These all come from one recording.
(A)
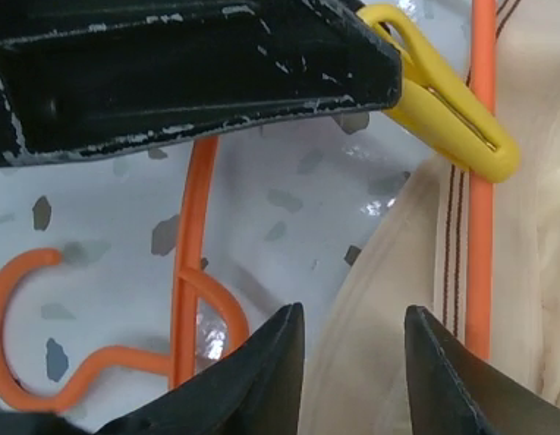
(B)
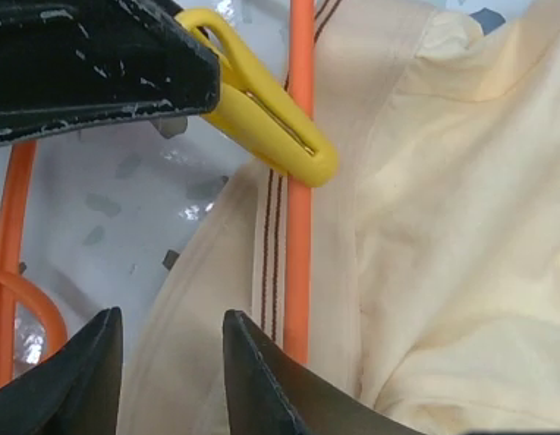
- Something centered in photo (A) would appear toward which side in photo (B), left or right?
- Left
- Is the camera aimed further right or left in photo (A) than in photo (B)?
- Left
